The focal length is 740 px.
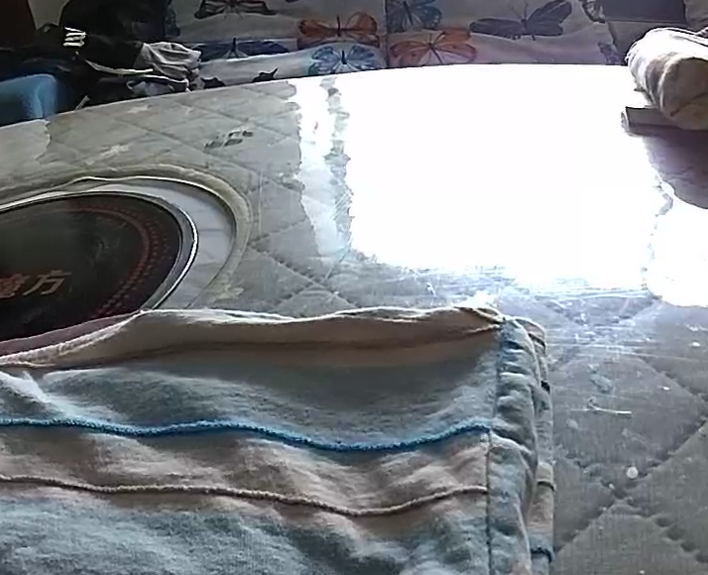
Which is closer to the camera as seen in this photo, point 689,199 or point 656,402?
point 656,402

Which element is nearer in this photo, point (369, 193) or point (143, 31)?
point (369, 193)

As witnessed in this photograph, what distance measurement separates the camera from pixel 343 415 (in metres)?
0.209

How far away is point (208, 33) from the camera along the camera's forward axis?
74.50 inches

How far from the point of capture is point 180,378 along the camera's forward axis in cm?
23.1

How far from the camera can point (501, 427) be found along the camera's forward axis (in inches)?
7.25

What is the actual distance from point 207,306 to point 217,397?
0.090m

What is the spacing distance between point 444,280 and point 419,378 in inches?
3.60

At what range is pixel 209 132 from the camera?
0.521 m

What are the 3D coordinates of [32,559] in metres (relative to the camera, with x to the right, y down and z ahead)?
(-0.084, 0.071, 0.171)

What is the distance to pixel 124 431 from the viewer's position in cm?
21.3

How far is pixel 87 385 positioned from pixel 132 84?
59.00 inches

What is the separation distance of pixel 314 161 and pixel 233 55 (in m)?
1.536

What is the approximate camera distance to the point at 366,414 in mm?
208

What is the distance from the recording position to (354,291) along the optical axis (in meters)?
0.298

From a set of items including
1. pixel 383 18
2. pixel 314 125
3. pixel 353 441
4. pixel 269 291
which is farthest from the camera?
pixel 383 18

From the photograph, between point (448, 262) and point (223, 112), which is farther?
point (223, 112)

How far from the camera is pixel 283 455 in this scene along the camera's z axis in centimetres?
19.7

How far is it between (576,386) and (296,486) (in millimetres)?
102

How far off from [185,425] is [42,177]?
0.346 m

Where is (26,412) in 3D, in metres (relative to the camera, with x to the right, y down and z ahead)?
(-0.109, 0.040, 0.226)

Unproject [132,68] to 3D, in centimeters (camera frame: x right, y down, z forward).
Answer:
(-49.5, -53.0, 162.7)

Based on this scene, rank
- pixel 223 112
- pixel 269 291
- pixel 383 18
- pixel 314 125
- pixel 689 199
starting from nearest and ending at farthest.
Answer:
pixel 269 291 < pixel 689 199 < pixel 314 125 < pixel 223 112 < pixel 383 18
